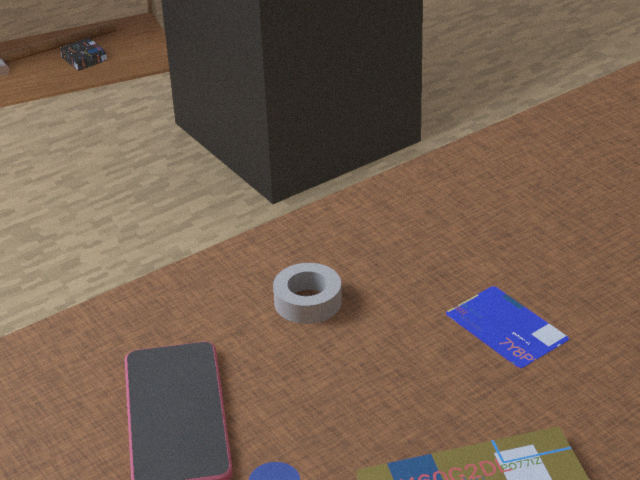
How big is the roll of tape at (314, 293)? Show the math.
True size ≈ 5.3 cm
Endpoints: (274, 293), (340, 293)
Size in the image = 340 - 274 = 66 px
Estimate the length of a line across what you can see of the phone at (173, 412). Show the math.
True size ≈ 6.9 cm
Endpoints: (128, 415), (223, 410)
Size in the image = sqrt((223 - 128)^2 + (415 - 410)^2) = 95 px
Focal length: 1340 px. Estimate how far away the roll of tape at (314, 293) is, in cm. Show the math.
Distance from the camera = focal length * true size / size in the image = 1340 * 5.3 / 66 = 107.6 cm
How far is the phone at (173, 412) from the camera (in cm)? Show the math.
Distance from the camera = focal length * true size / size in the image = 1340 * 6.9 / 95 = 97.3 cm
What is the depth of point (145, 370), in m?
1.021
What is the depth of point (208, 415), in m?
0.980
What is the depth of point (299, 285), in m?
1.101
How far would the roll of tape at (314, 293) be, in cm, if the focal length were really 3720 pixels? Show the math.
Distance from the camera = focal length * true size / size in the image = 3720 * 5.3 / 66 = 298.7 cm
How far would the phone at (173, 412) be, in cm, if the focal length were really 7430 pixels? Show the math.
Distance from the camera = focal length * true size / size in the image = 7430 * 6.9 / 95 = 539.7 cm
